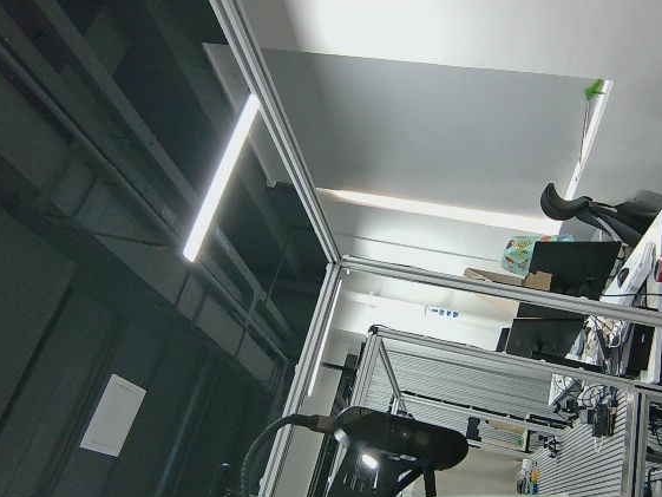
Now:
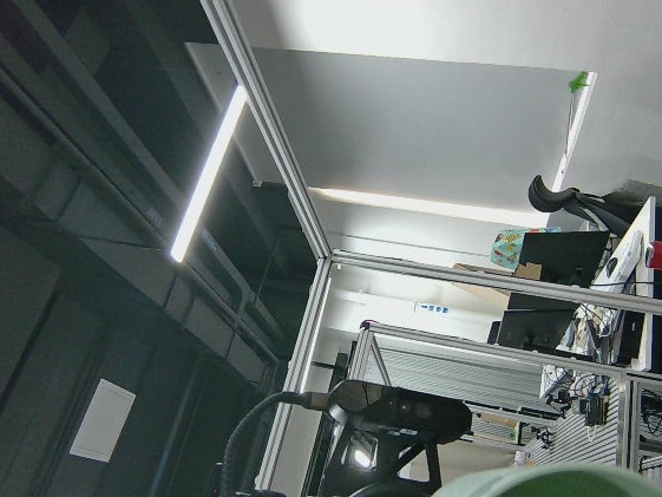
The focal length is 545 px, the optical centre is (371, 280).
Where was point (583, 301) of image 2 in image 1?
[592, 313]
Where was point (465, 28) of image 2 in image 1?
[481, 35]
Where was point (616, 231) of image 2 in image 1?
[628, 241]
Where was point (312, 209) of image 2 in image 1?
[321, 213]
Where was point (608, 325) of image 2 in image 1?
[617, 335]
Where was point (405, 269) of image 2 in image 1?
[413, 276]
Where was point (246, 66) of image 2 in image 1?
[259, 77]
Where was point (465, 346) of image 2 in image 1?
[473, 353]
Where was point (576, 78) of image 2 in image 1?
[592, 86]
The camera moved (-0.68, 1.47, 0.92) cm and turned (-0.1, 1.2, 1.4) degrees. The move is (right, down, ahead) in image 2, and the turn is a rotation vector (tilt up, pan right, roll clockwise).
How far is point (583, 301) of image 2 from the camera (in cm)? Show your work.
In image 1: (592, 313)
Lens distortion: small
Corrected for the turn = (592, 313) rotated by (0.1, -1.2, -1.4) degrees = (580, 307)
Disparity in y = 307 − 301 = 6 px, too small to triangulate
Estimated depth ≈ 138.7 cm
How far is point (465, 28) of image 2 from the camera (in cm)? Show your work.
In image 1: (481, 35)
Lens distortion: small
Corrected for the turn = (481, 35) rotated by (0.1, -1.2, -1.4) degrees = (463, 32)
Disparity in y = 32 − 28 = 4 px, too small to triangulate
Estimated depth ≈ 302.7 cm
